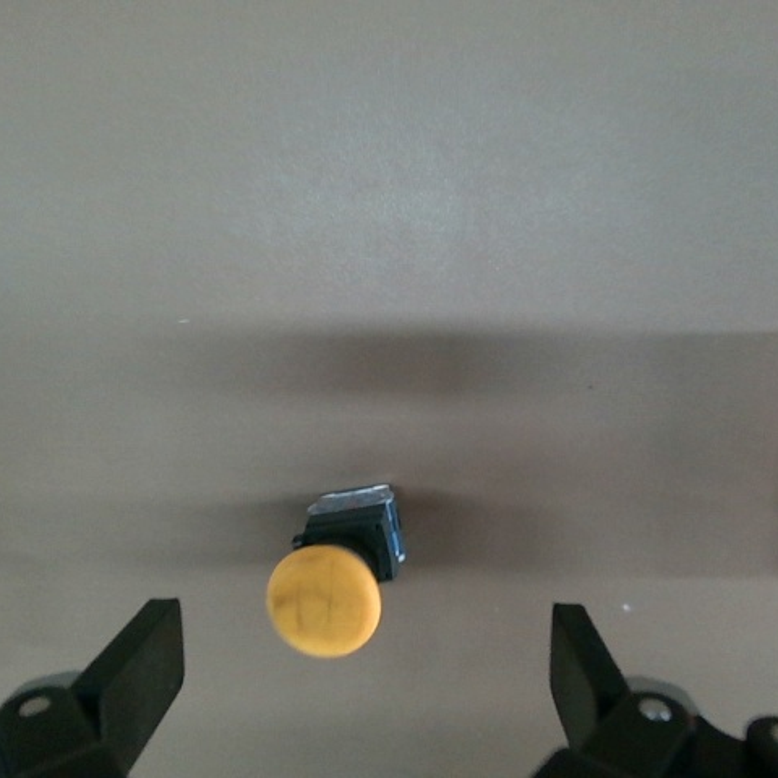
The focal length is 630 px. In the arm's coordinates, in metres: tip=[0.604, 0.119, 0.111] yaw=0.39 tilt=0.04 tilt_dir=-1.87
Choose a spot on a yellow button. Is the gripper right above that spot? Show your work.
Yellow button: pixel (321, 590)
Going straight down, the gripper lands at: (391, 497)
Offset right in the image ≈ -0.021 m
Offset up in the image ≈ -0.012 m
Image right, in the arm's axes = (cos(yaw), sin(yaw)) = (cos(0.39), sin(0.39)) = (0.925, 0.380)
Image up, in the arm's axes = (-sin(yaw), cos(yaw)) = (-0.380, 0.925)
Move = offset right * image right + offset up * image up = -0.021 * (0.925, 0.380) + (-0.012) * (-0.380, 0.925) = (-0.015, -0.019) m
Goal = tip + move = (0.604, 0.119) + (-0.015, -0.019) = (0.589, 0.100) m
Length of the move = sqrt((-0.015)^2 + (-0.019)^2) = 0.024 m
Lined up (within 0.02 m)? 0.024 >= 0.02, so no
